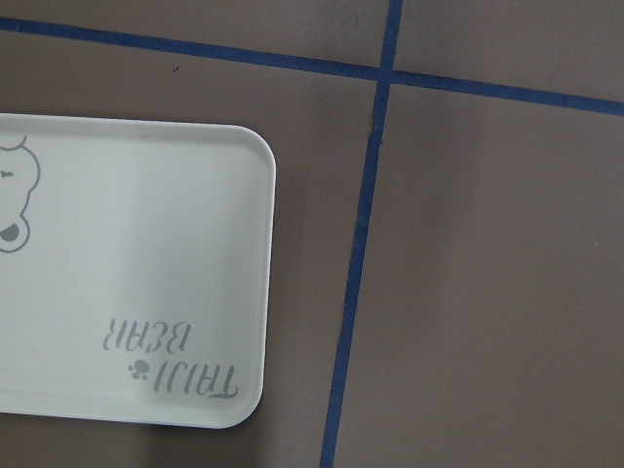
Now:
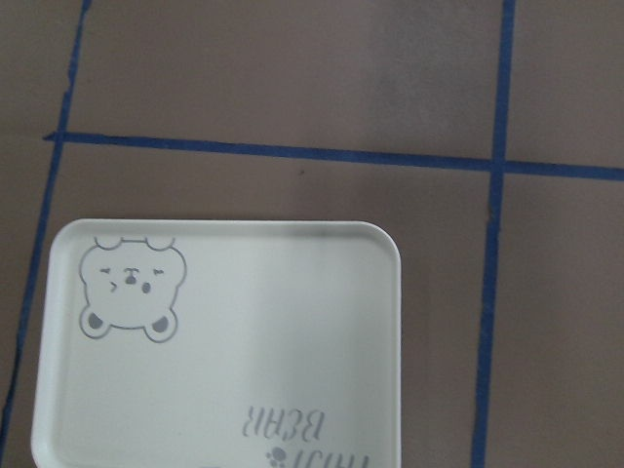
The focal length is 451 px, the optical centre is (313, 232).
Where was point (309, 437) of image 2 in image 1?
[174, 348]
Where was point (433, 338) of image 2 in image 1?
[306, 251]
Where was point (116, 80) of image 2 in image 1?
out of view
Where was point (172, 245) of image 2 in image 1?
[23, 144]
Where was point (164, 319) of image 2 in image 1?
[14, 227]
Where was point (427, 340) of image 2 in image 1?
[300, 253]
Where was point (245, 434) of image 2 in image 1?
[105, 347]
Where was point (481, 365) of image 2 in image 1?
[351, 278]
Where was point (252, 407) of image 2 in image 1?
[113, 319]
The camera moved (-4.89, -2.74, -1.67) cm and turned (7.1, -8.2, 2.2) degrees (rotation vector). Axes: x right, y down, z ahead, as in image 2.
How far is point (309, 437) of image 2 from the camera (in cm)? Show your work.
In image 1: (174, 348)
Lens distortion: small
With the camera's turn undone = (174, 348) rotated by (-7.1, 8.2, -2.2) degrees = (244, 409)
Parallax in x = 244 - 309 = -65 px
Pixels from centre = 244 - 313 = -69 px
Depth = (focal length * move right - pixels from centre * move ahead) / parallax = (451 * (-4.89) - (-69) * (-1.67)) / (-65) = (-2205.39 - 115.23) / (-65) = -2320.62 / (-65) = 35.7 cm
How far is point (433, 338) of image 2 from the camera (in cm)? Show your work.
In image 1: (306, 251)
Lens distortion: small
With the camera's turn undone = (306, 251) rotated by (-7.1, 8.2, -2.2) degrees = (373, 307)
Parallax in x = 373 - 433 = -60 px
Pixels from centre = 373 - 313 = 60 px
Depth = (focal length * move right - pixels from centre * move ahead) / parallax = (451 * (-4.89) - 60 * (-1.67)) / (-60) = (-2205.39 - (-100.2)) / (-60) = -2105.19 / (-60) = 35.1 cm
